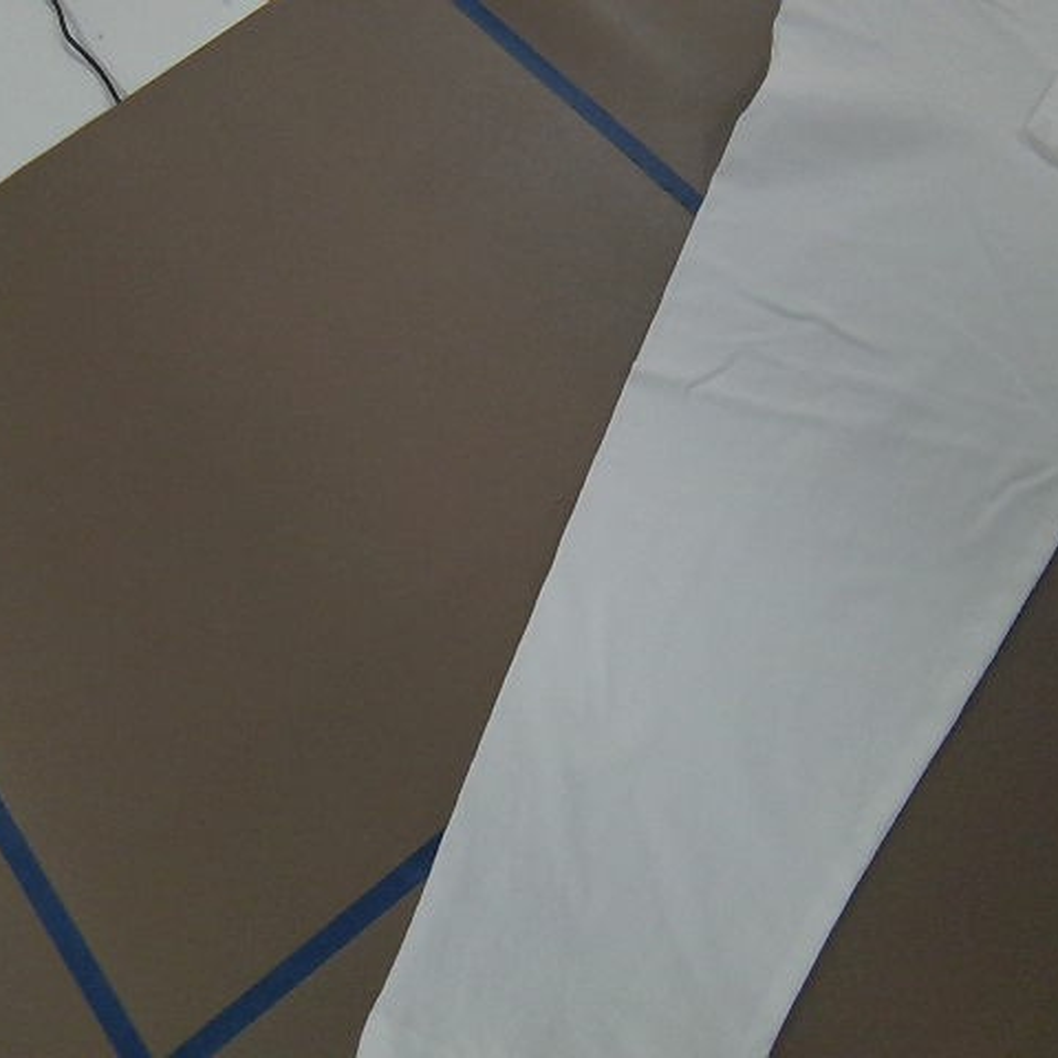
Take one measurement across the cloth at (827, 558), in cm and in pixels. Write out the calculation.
True span ≈ 17.1 cm
Edges: (596, 463), (1003, 631)
Apparent span = √((1003 − 596)² + (631 − 463)²) = 440 px
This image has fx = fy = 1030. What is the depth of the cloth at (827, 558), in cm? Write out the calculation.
Distance from the camera = focal length × true span ÷ apparent span = 1030 × 17.1 ÷ 440 = 40.0 cm
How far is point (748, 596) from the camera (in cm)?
40.8
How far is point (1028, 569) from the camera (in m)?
0.401
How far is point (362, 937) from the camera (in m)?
0.380
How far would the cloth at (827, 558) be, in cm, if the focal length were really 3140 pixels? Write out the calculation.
Distance from the camera = focal length × true span ÷ apparent span = 3140 × 17.1 ÷ 440 = 122.0 cm
